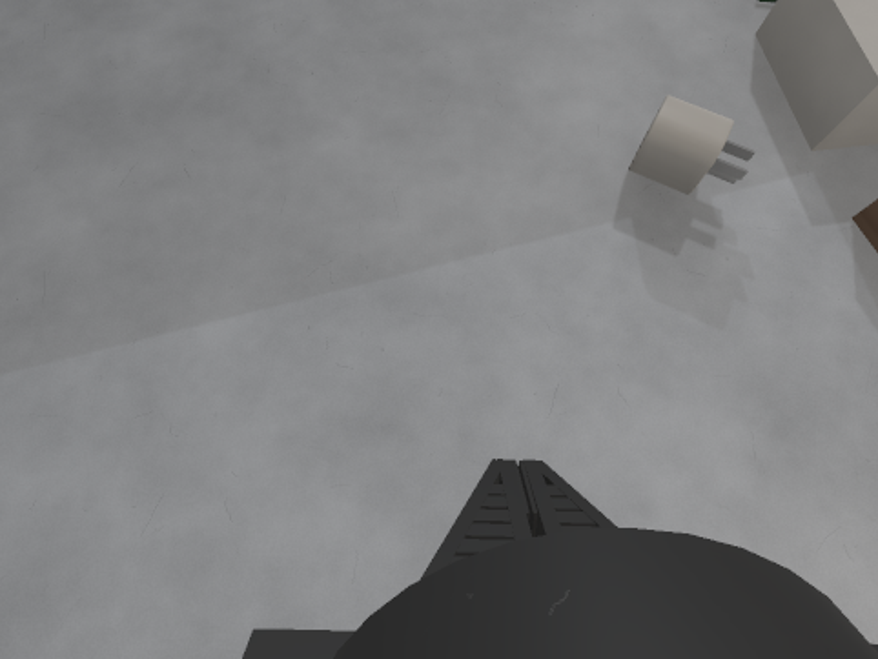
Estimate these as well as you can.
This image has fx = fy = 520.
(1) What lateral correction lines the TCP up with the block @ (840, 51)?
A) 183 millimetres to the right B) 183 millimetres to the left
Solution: A
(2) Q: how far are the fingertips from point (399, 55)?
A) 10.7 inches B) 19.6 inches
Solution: A
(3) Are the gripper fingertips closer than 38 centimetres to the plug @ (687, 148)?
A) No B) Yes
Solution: B
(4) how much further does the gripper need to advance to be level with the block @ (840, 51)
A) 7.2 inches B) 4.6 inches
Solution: A
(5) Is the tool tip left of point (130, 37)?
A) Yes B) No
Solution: B
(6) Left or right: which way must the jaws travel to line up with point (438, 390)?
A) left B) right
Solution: A
